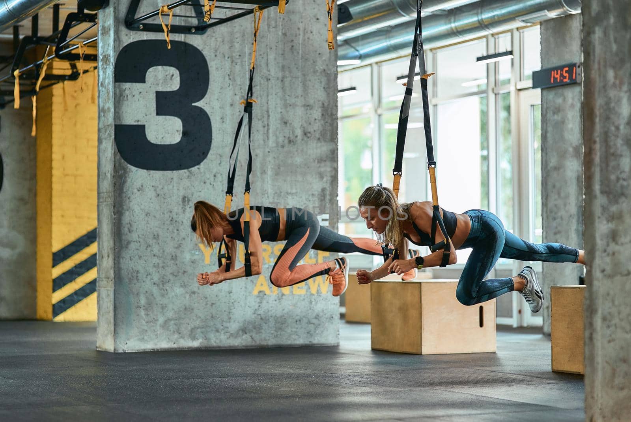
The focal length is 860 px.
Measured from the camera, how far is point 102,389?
6.14m

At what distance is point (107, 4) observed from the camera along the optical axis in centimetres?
927

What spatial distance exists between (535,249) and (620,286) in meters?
1.74

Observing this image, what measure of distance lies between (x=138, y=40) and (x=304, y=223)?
3.23 metres

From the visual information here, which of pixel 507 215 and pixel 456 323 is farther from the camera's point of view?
pixel 507 215

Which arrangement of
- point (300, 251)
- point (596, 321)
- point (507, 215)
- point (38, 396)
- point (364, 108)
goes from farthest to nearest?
point (364, 108)
point (507, 215)
point (300, 251)
point (38, 396)
point (596, 321)

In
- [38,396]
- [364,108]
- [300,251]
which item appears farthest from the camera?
[364,108]

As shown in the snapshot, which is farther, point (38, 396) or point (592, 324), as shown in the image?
point (38, 396)

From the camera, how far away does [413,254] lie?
266 inches

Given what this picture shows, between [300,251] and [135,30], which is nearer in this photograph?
[300,251]

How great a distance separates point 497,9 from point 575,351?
5089 millimetres

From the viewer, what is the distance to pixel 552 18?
11.3 meters

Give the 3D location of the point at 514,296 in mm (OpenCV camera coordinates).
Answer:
(3036, 1297, 13078)

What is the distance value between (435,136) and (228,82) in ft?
19.4

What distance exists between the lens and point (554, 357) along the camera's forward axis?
7.34 meters

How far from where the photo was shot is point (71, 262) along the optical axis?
14.5 m

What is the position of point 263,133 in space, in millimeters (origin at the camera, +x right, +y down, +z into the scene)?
(-589, -875, 9727)

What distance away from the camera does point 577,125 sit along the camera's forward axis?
11.3m

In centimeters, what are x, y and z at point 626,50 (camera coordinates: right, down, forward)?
(155, -80, 429)

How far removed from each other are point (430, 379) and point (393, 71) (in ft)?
31.5

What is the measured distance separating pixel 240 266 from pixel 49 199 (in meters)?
6.39

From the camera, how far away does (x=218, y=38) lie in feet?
31.6

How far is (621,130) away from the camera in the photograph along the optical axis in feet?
14.0
